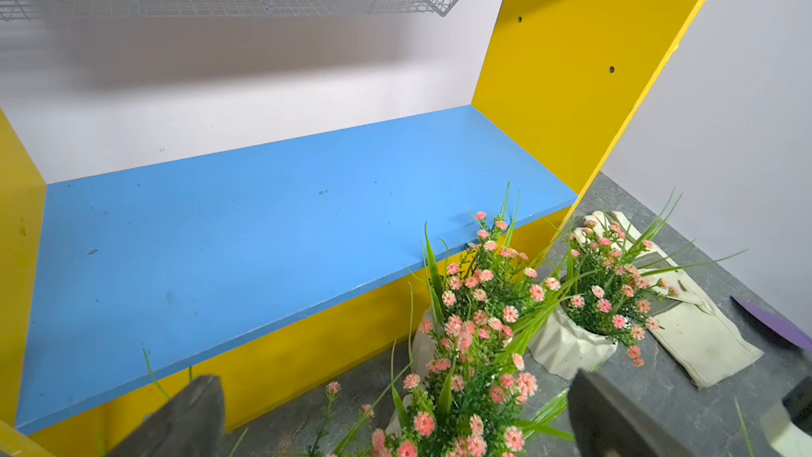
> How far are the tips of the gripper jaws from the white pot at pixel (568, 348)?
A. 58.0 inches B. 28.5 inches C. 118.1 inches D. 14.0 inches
D.
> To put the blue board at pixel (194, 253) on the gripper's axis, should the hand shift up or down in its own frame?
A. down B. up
A.
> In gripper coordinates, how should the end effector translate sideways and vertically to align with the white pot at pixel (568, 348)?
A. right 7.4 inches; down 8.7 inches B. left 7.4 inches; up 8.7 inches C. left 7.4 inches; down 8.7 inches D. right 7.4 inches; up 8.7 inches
A.
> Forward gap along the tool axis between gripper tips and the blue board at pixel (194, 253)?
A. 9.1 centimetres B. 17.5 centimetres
B.
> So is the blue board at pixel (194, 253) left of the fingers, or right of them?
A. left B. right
A.
